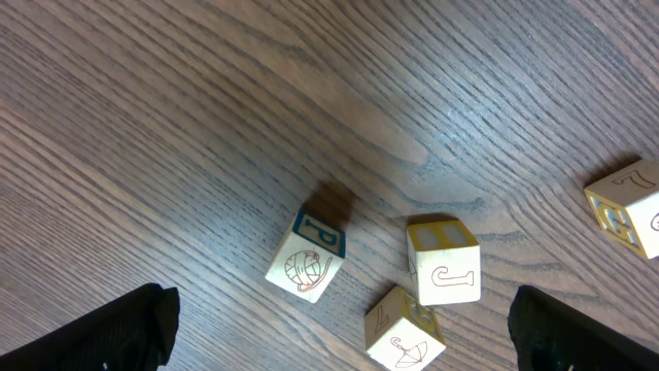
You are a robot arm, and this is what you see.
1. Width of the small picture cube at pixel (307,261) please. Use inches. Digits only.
1.2
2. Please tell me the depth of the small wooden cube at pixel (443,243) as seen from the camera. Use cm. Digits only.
16.1
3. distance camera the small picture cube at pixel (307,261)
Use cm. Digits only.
16.2
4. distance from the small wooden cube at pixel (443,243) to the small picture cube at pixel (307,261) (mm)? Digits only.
66
